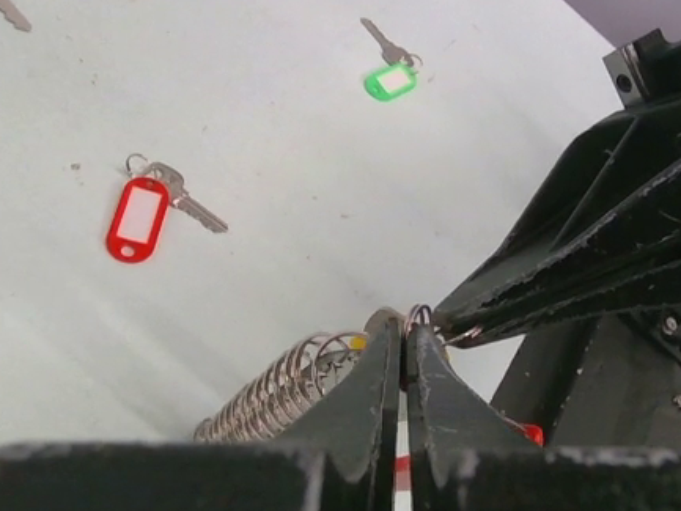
Prompt: If fog creeps into the image from the bottom edge, which of the silver key located at x=392, y=52 or the red-tagged key located at x=143, y=205 is swallowed first?
Response: The red-tagged key

Prompt: If a scanner swept across the photo starting from its left edge, which would it reach first, the silver key located at x=392, y=52 or the red-tagged key located at x=143, y=205?
Response: The red-tagged key

Prompt: Applying a synthetic depth-of-field filter focused right near the lens, which would lose more detail, the red-tagged key located at x=143, y=205 or the silver key located at x=392, y=52?
Response: The silver key

Prompt: Sweeping your gaze from the left side of the picture, which of the silver key located at x=392, y=52 or the red-tagged key located at x=143, y=205 would you notice earlier?
Response: The red-tagged key

Prompt: Reading the image from its top edge downward, does the red-tagged key located at x=143, y=205 come after the silver key located at x=392, y=52?
Response: Yes

